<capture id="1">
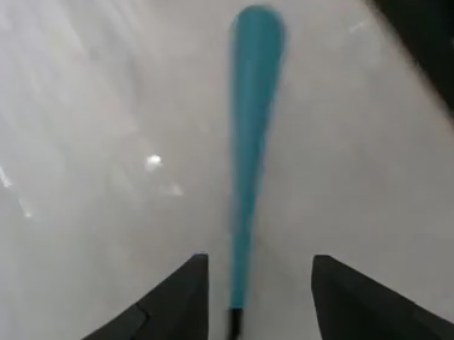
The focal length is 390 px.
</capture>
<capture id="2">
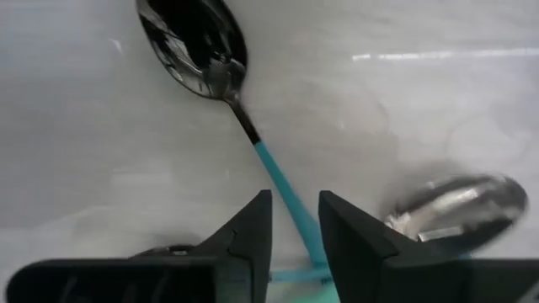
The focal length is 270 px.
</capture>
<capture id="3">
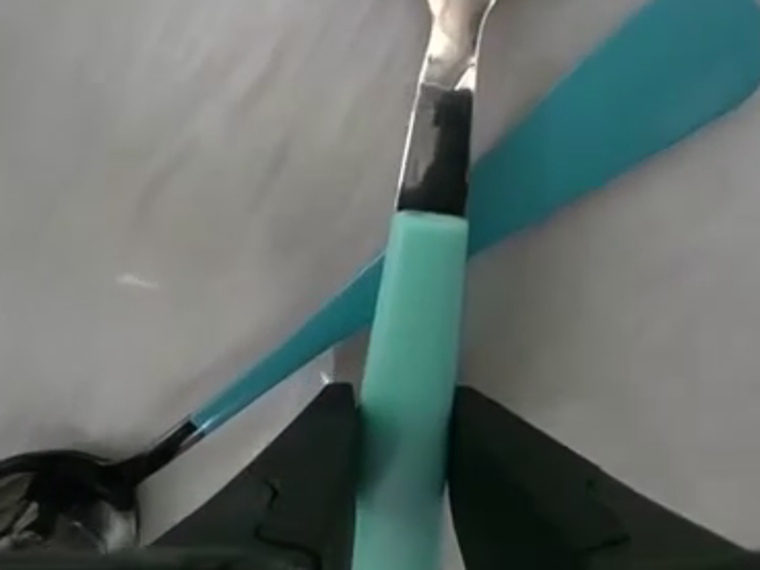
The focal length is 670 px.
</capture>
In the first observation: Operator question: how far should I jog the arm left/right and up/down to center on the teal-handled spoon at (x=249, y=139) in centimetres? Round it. left: 0 centimeters, up: 3 centimeters
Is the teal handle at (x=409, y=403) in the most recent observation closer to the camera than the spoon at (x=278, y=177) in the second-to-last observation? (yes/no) yes
